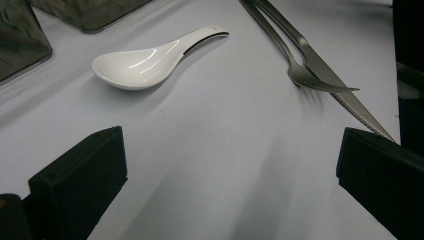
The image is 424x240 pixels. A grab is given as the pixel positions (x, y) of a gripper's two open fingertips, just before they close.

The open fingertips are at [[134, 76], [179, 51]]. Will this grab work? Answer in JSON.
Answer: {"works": false, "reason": "too_narrow"}

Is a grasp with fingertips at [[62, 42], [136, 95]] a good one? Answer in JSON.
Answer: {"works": false, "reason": "finger_hits_object"}

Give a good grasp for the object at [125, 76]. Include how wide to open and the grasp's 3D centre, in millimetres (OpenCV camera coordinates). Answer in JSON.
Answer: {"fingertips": [[136, 44], [198, 83]], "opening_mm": 68, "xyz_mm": [-38, -47, 177]}

